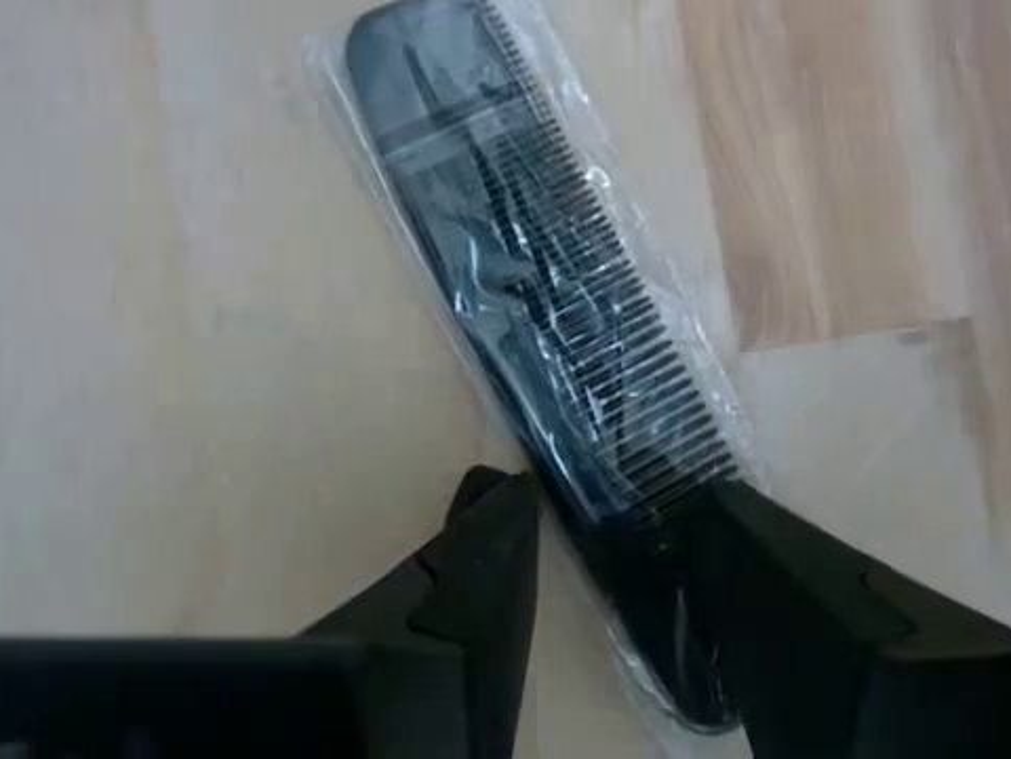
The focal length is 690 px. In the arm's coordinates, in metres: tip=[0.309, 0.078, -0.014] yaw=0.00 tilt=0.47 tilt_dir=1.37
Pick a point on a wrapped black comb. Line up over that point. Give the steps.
Wrapped black comb: at (554, 346)
Spot straight below the gripper: (620, 499)
Error right in the picture ~ -0.011 m
Error up in the picture ~ 0.024 m
Picture right, in the arm's axes = (cos(yaw), sin(yaw)) = (cos(0.00), sin(0.00)) = (1.000, 0.000)
Picture up, in the arm's axes = (-sin(yaw), cos(yaw)) = (0.000, 1.000)
Move = error right * picture right + error up * picture up = -0.011 * (1.000, 0.000) + 0.024 * (0.000, 1.000) = (-0.011, 0.024) m
New position = tip + move = (0.309, 0.078) + (-0.011, 0.024) = (0.298, 0.102) m
Distance to move = sqrt((-0.011)**2 + 0.024**2) = 0.026 m
Lined up to begin with (within 0.02 m)? 0.026 >= 0.02, so no
